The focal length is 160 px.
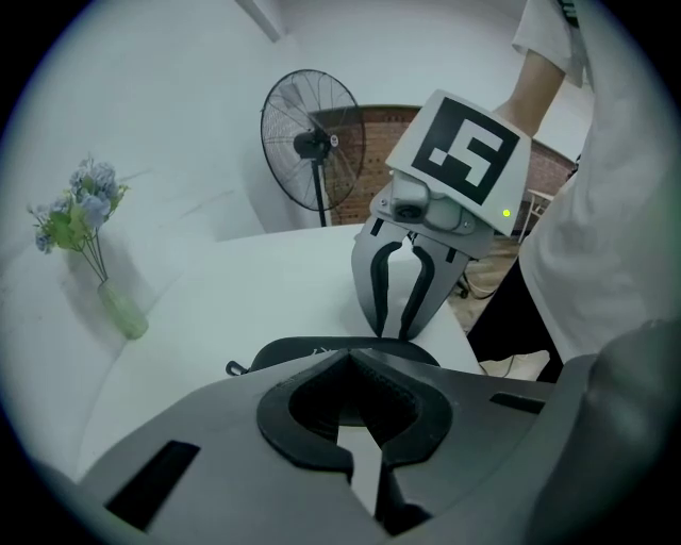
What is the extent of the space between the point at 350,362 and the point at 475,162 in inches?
5.76

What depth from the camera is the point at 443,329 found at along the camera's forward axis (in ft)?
0.574

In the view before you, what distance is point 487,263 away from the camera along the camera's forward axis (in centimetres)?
144.6

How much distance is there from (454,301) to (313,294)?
4.407 ft

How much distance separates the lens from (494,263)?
143.1 centimetres

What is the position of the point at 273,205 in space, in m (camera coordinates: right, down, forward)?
(-0.430, -0.398, 0.902)

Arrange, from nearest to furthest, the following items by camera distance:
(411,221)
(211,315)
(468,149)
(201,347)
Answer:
(468,149)
(411,221)
(201,347)
(211,315)

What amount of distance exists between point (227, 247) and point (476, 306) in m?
1.630

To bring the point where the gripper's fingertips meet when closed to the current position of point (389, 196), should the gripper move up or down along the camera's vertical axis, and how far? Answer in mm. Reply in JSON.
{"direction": "up", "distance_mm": 112}

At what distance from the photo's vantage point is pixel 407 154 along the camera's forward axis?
0.083 m

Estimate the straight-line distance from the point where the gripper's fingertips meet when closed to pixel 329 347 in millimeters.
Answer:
33

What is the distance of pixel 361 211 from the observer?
68.38 inches

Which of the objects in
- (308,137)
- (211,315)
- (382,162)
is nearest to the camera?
(211,315)

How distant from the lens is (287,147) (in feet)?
2.197

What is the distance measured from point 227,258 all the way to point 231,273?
91 millimetres

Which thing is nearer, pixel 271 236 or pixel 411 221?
pixel 411 221

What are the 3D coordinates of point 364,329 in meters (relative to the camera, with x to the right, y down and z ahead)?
(0.025, 0.073, 0.192)

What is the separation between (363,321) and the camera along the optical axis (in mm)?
201

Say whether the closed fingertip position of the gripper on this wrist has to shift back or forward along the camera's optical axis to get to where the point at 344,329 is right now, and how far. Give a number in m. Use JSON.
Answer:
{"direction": "forward", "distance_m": 0.085}

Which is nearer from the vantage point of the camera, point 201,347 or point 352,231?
point 201,347

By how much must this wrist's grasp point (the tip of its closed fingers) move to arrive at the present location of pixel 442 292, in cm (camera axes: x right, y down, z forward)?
(7.4, -3.5, 1.2)

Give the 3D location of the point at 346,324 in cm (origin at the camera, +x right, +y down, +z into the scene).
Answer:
(0.3, 6.9, 20.1)

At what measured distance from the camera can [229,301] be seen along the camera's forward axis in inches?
9.66

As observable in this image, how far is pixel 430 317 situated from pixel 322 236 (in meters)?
0.331

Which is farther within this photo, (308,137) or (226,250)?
(308,137)

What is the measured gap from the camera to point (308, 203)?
2.815 ft

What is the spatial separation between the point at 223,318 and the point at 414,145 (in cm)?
31.1
